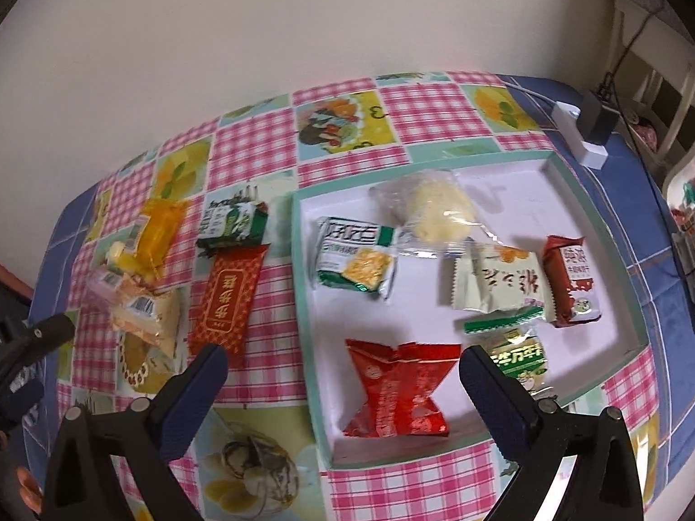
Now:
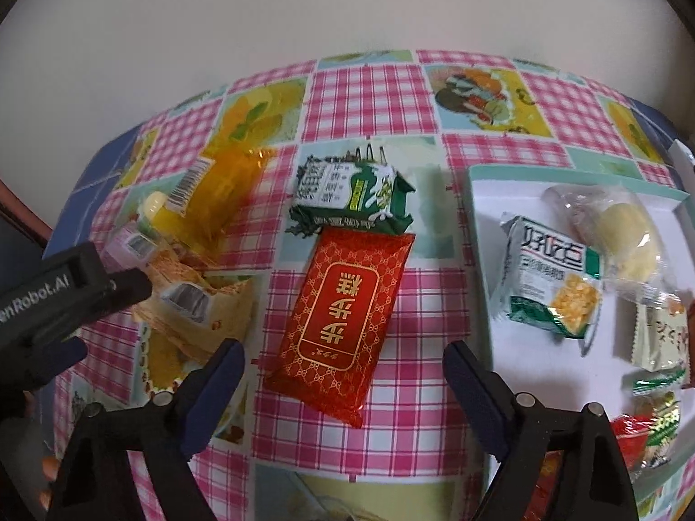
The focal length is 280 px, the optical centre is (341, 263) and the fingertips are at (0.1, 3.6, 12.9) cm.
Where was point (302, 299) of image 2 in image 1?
[205, 295]
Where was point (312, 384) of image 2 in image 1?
[212, 342]
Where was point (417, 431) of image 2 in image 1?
[278, 368]
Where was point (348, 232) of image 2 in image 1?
[230, 250]
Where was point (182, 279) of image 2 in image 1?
[138, 295]
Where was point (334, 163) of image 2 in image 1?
[222, 205]
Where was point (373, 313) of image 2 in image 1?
[242, 296]
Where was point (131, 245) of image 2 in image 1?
[105, 280]
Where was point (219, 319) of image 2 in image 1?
[160, 314]
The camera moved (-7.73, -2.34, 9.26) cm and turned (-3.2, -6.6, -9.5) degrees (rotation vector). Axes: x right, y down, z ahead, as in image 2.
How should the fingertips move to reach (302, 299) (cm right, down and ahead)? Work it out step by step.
In image 1: (205, 295)
Lens distortion: too large to triangulate
Depth by eye ~ 15.7 cm
Right of the camera = (x - centre x) * depth / focal length = (302 - 341) * 15.7 / 280 = -2.2 cm
Down from the camera = (y - centre y) * depth / focal length = (299 - 263) * 15.7 / 280 = 2.0 cm
From the fingertips = (right, down, depth) - fingertips = (-2.2, 2.0, 15.7) - (0.1, 3.6, 12.9) = (-2.3, -1.6, 2.8) cm
Between the fingers? no
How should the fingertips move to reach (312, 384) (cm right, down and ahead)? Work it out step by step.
In image 1: (212, 342)
Lens distortion: significant, but it mostly cancels in the depth
Without the rotation = (212, 342) rotated by (3.2, 6.6, 9.5) degrees = (241, 304)
Disparity in y = 304 - 384 = -80 px
Pixels from centre = 304 - 263 = 41 px
Depth = (focal length * move down - pixels from centre * move ahead) / disparity = (280 * (-2.34) - 41 * 9.26) / (-80) = (-655.2 - 379.66) / (-80) = -1034.86 / (-80) = 12.9 cm
Right of the camera ~ -1.4 cm
Down from the camera ~ 6.0 cm
From the fingertips = (right, down, depth) - fingertips = (-1.4, 6.0, 12.9) - (0.1, 3.6, 12.9) = (-1.5, 2.4, 0.0) cm
Between the fingers? no
